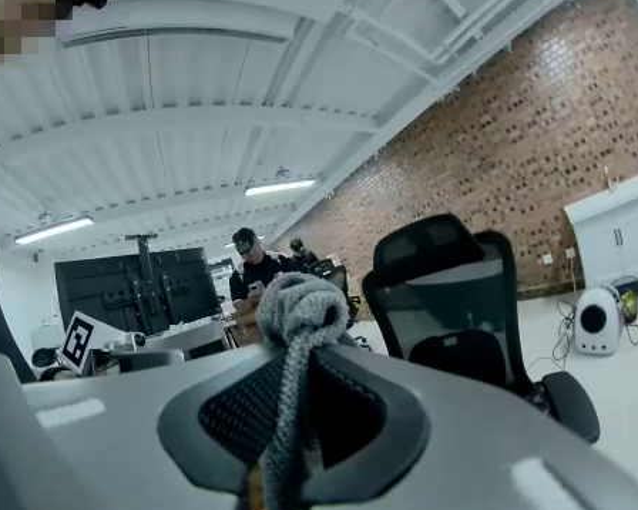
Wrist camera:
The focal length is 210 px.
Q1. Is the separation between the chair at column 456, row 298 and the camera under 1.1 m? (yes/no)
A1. yes

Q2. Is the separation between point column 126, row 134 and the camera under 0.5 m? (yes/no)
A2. no

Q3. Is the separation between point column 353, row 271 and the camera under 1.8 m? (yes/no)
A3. no

